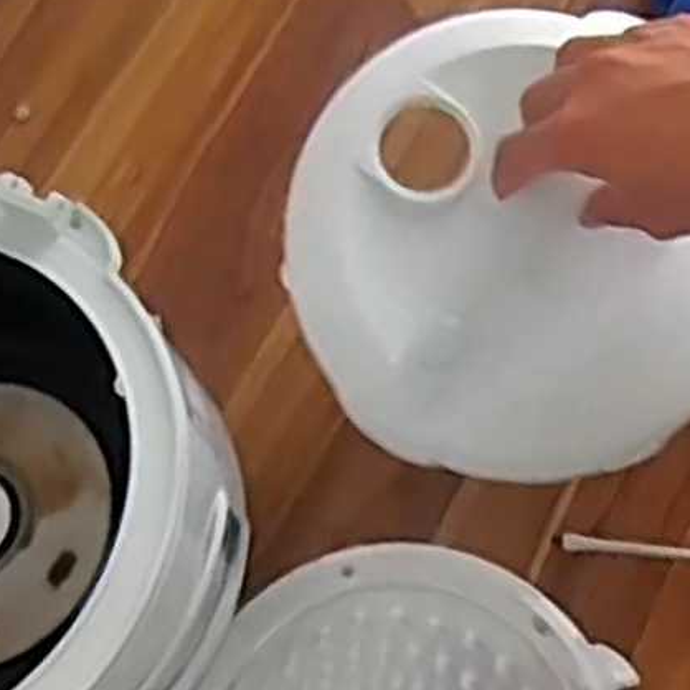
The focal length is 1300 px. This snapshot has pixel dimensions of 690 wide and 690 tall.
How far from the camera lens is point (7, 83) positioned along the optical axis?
720 mm

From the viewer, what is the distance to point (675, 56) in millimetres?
446

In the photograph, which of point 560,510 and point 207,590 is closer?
point 207,590

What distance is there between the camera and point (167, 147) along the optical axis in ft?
2.30

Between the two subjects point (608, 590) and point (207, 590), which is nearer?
point (207, 590)

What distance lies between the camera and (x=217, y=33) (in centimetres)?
70.8

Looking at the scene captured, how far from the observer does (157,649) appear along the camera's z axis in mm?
532

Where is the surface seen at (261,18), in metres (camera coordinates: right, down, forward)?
(-0.047, -0.180, 0.708)

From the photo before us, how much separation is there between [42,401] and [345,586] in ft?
0.51

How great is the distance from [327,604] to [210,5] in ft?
1.08

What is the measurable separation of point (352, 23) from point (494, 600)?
31.5cm

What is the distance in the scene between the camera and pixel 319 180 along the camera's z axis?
21.60 inches

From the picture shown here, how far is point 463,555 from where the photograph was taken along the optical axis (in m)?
0.62

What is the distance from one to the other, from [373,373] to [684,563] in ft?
0.58

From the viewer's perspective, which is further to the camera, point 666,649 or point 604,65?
point 666,649

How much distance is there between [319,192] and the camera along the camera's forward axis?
0.55 m

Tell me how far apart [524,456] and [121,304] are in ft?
0.57

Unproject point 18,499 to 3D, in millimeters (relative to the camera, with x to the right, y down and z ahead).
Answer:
(-133, 61, 562)

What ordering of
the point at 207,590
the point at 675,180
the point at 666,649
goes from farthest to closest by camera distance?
the point at 666,649 > the point at 207,590 > the point at 675,180

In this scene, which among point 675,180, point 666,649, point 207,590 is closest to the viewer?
point 675,180

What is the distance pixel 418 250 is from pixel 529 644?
0.612 feet

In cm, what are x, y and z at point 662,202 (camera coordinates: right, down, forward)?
(11.5, -5.1, 46.0)

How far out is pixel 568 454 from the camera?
54.1cm
